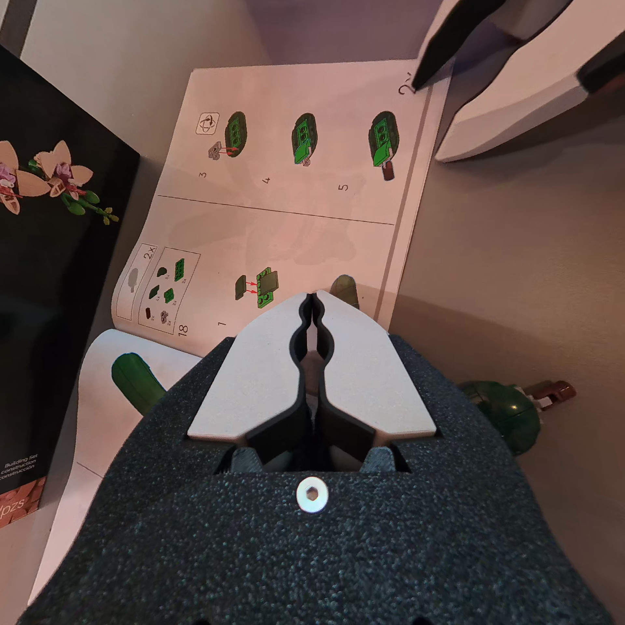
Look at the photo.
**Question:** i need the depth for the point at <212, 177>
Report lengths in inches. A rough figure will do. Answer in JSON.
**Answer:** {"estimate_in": 7}

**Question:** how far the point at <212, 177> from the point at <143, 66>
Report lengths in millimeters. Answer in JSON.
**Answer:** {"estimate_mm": 126}

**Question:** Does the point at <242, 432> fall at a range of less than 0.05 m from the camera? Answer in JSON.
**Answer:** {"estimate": false}

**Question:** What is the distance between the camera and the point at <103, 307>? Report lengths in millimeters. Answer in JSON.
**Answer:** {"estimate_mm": 188}

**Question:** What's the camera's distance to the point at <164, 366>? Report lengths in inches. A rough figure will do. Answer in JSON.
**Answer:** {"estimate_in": 6}

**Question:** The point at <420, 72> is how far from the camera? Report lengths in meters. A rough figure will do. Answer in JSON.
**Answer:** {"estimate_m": 0.13}

